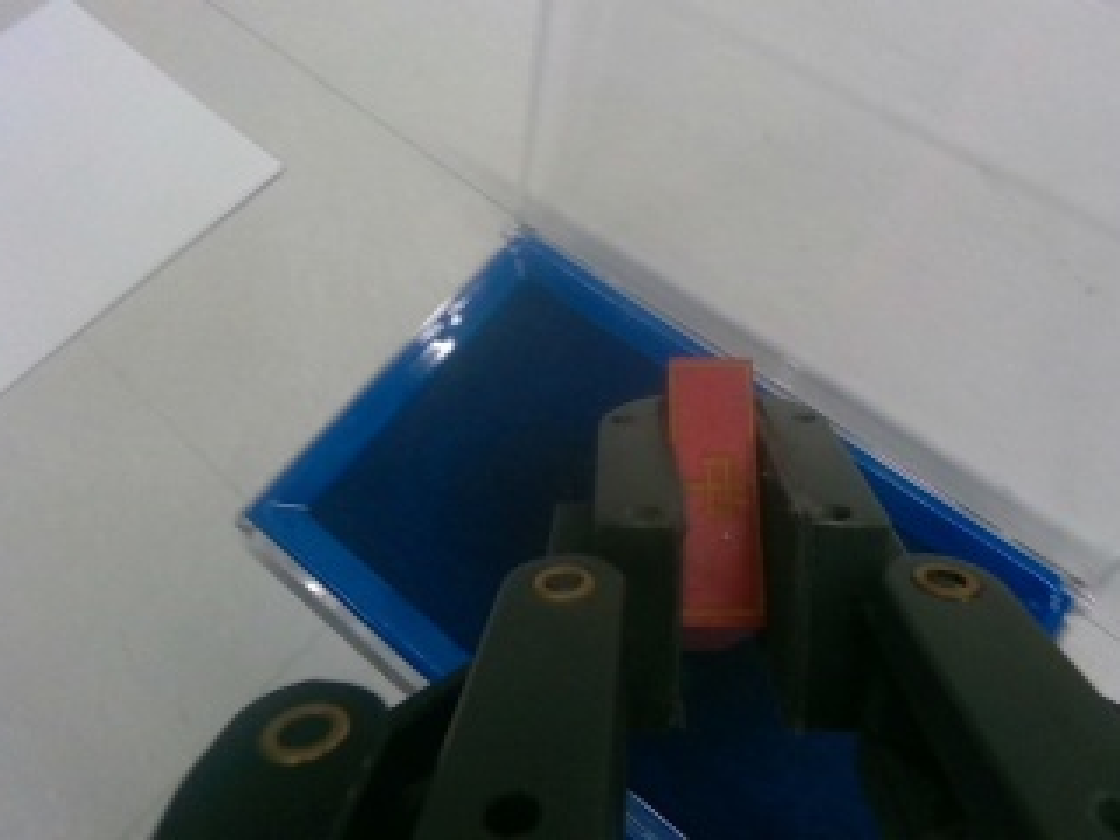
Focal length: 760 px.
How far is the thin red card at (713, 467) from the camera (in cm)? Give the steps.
True size ≈ 3.9 cm
Edge pixels: (710, 357), (718, 641)
Size in the image = sqrt((718 - 710)^2 + (641 - 357)^2) = 284 px
Distance = focal length * true size / size in the image = 760 * 3.9 / 284 = 10.4 cm
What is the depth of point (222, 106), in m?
0.208
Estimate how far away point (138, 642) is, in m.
0.152
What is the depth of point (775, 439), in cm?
9.5
